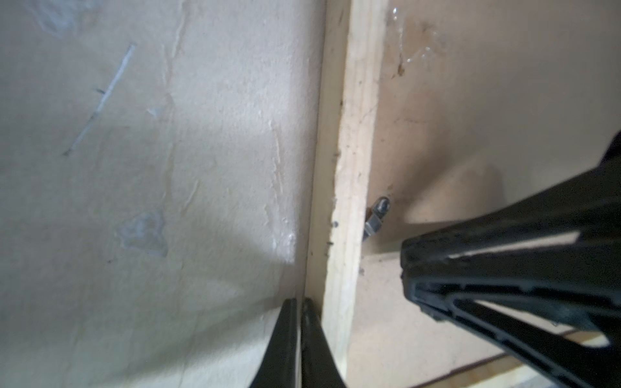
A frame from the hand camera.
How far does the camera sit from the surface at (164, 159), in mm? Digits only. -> 80
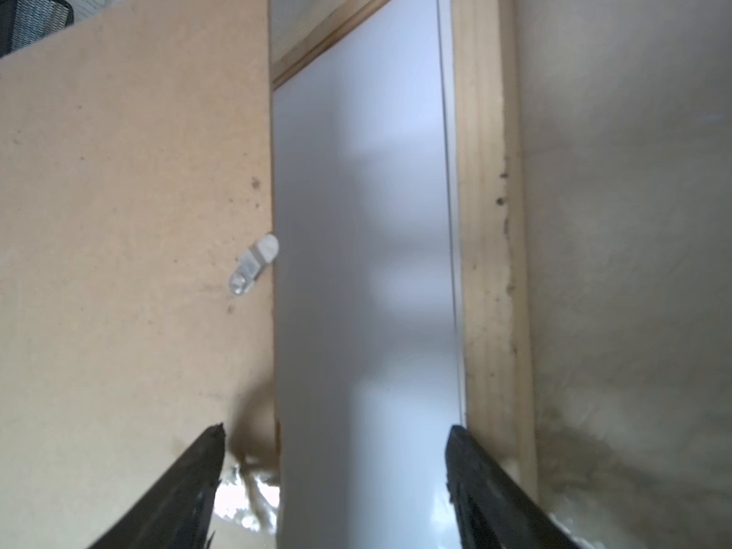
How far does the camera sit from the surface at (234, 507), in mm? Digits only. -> 89
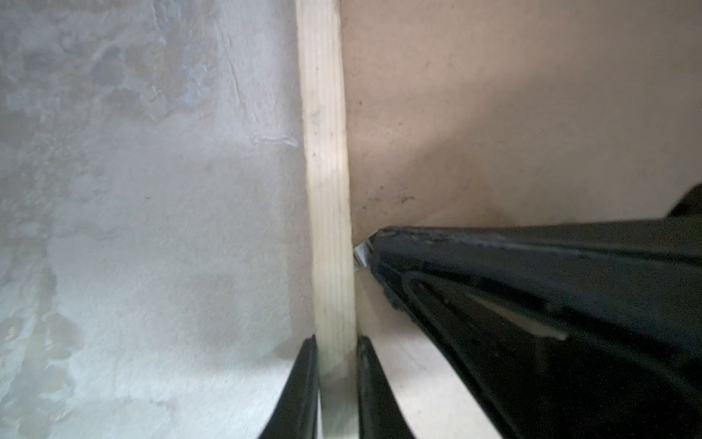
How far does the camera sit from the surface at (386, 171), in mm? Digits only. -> 86
